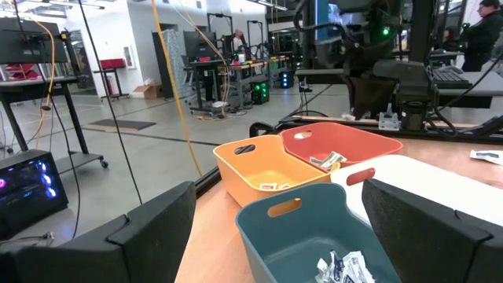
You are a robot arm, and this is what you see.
Input: how far ahead of the gripper tips is the yellow bin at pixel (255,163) along its axis
I need it in centimeters. Roughly is fine. Number only.
Output: 39
